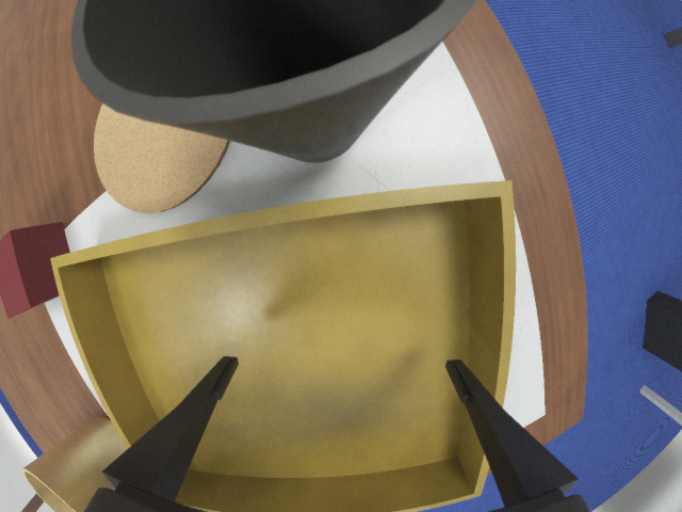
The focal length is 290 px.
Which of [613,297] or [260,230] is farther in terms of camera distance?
[613,297]

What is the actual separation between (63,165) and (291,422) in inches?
9.24

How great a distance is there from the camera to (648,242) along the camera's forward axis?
1086 millimetres

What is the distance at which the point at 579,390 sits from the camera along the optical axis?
16.7 centimetres

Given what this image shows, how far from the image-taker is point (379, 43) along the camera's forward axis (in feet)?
0.231

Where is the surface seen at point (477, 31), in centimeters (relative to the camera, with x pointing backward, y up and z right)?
(-12.2, 12.9, 7.9)

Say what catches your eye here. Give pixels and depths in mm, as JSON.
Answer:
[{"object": "cube", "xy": [30, 266], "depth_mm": 106}, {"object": "cup", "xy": [257, 57], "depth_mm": 88}, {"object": "tray", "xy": [310, 344], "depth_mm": 149}, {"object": "coaster", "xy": [152, 161], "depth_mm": 130}]

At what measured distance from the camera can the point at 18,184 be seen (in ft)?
0.441

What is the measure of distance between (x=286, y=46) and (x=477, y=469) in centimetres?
23.6

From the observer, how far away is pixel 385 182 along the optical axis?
0.137 meters

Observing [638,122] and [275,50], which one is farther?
[638,122]

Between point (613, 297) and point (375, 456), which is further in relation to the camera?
point (613, 297)

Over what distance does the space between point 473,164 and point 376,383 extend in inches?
5.06

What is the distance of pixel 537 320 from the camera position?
0.151m

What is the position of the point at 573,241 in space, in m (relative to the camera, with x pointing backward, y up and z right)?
(-0.144, 0.009, 0.146)

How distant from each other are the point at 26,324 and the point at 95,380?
16.4 cm

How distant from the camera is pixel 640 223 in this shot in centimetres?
106.6

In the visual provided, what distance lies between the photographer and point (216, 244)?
0.457 feet
